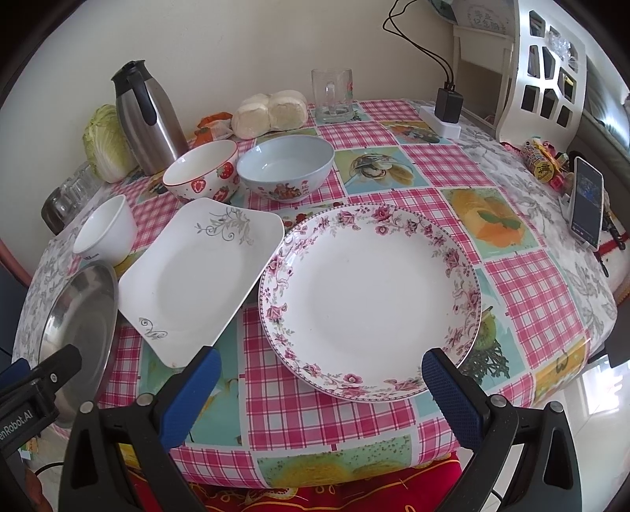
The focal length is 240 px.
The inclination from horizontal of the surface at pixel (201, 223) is 33°.
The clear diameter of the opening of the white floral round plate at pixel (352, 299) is 17.1 cm.
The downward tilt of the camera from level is 52°.
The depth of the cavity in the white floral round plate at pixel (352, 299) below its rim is 2.4 cm.
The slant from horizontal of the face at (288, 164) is 10°.
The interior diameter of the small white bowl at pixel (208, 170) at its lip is 11.3 cm.
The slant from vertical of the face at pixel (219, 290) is 87°.
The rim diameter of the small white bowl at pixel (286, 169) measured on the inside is 10.9 cm.
